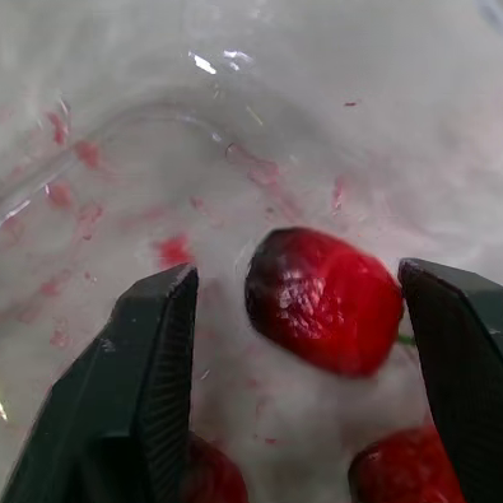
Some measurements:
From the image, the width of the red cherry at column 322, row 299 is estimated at 1.3 inches.
